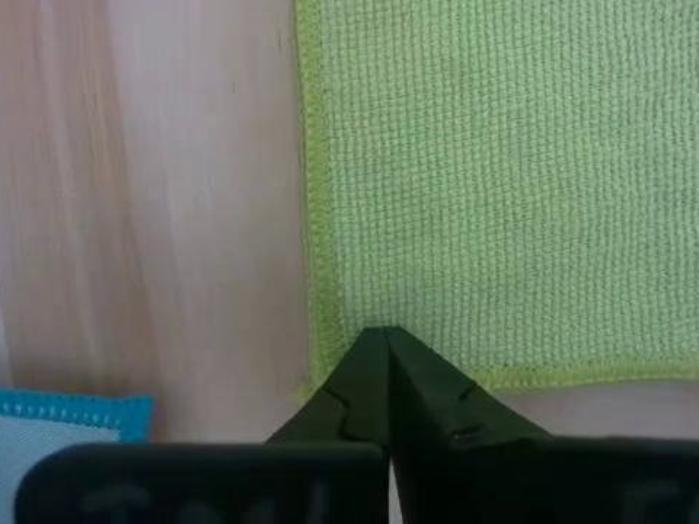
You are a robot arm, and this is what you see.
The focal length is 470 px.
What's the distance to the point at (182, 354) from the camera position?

roughly 0.111 m

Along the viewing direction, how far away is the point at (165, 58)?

roughly 0.105 m

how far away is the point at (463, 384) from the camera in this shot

roughly 0.077 m

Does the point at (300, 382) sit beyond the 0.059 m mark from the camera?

yes

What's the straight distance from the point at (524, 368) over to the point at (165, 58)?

roughly 0.109 m

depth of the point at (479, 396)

roughly 0.073 m

